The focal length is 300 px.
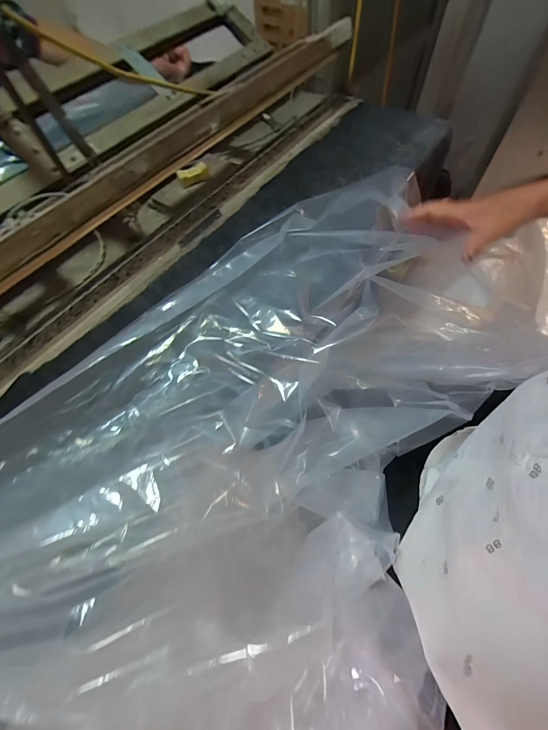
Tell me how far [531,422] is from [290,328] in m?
0.252

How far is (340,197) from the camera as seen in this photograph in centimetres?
41.9

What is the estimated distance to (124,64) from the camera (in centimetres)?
52.2

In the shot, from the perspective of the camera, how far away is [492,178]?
49.97 inches

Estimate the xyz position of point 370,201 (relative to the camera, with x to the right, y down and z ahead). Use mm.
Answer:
(140, -237, 435)

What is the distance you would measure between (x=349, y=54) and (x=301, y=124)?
25.2 centimetres

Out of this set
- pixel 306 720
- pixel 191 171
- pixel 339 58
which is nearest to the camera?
pixel 306 720

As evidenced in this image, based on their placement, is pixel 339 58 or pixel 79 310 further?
pixel 339 58

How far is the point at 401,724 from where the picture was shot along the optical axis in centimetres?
24.6

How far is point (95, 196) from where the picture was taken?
342 millimetres

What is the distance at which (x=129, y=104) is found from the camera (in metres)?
0.729

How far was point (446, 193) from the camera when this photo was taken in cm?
113.7

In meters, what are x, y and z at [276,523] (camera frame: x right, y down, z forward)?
(0.003, 0.162, 0.306)

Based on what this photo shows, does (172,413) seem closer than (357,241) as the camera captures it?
Yes

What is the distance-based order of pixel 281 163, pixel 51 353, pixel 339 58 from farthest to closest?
pixel 339 58
pixel 281 163
pixel 51 353

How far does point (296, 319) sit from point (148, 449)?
220 millimetres

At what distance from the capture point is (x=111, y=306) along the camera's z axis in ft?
1.357

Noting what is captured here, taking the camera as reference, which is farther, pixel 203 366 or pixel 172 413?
pixel 203 366

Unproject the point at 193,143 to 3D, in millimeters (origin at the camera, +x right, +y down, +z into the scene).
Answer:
(-110, -304, 410)

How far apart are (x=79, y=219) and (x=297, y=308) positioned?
27.1 cm

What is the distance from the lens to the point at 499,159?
1.190 meters

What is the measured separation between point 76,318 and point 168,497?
0.269 meters
